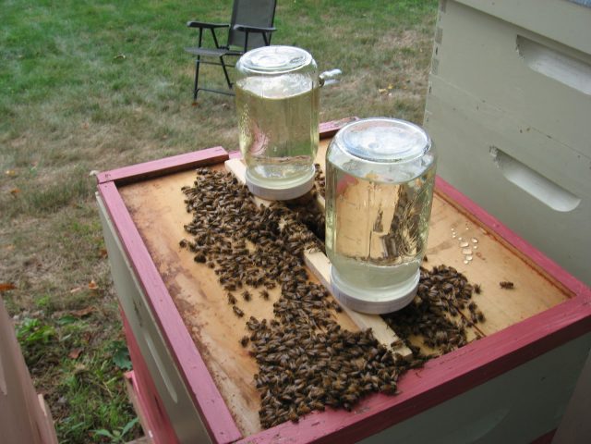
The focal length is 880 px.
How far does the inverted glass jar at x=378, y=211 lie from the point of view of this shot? 99.4 centimetres
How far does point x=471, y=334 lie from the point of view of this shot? 98.7 centimetres
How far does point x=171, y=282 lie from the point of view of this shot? 107.5 centimetres
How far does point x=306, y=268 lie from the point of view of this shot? 108.8 centimetres
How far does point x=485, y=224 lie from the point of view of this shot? 113.7 centimetres
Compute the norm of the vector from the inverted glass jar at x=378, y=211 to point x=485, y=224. 20.9 centimetres
